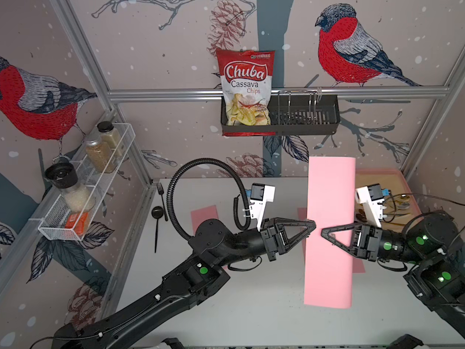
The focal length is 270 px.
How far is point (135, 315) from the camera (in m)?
0.44
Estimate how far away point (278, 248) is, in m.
0.52
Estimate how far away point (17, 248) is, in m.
0.59
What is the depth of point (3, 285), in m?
0.55
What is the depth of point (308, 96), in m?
0.93
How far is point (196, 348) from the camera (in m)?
0.81
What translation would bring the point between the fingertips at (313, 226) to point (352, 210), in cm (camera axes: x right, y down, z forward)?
7.4, -3.2, -0.5
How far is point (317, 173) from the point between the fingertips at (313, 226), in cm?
10.5
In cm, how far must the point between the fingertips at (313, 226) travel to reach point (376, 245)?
11.9
